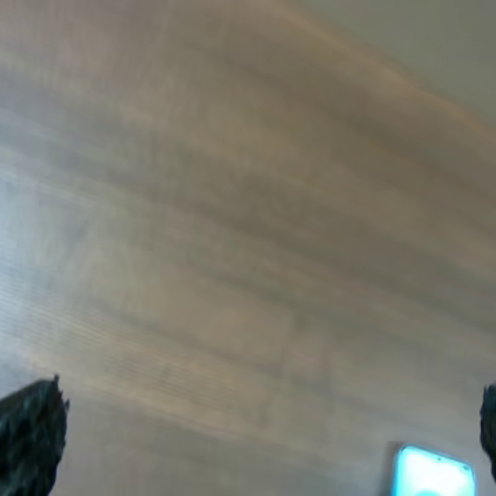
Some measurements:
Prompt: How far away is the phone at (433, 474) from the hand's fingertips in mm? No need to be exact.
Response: 309 mm

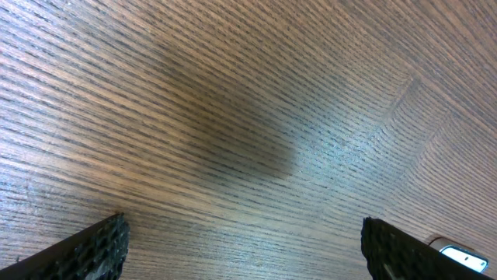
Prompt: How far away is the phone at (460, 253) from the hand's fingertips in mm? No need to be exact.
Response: 176 mm

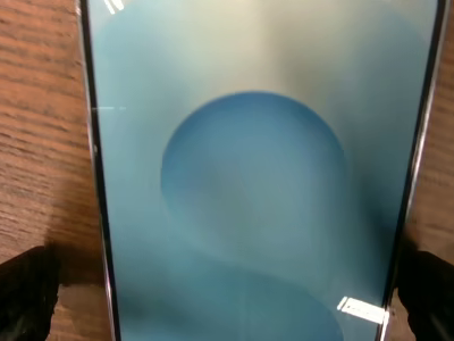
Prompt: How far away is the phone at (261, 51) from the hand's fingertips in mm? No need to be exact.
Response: 55 mm

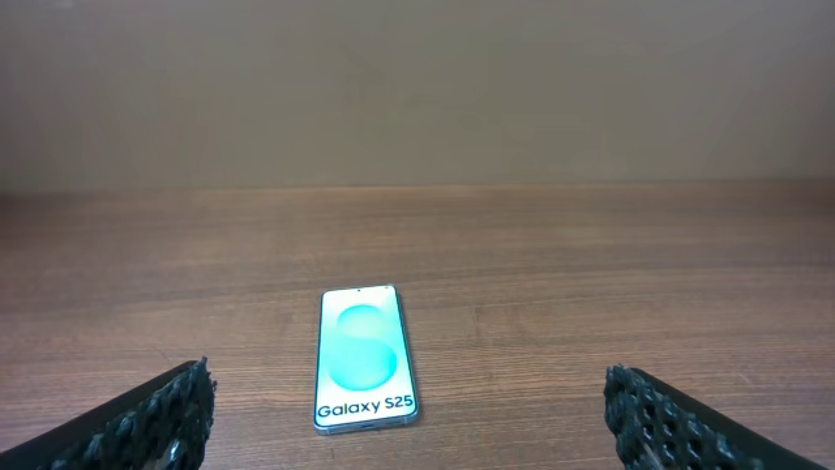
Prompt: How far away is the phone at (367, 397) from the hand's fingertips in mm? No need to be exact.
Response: 210 mm

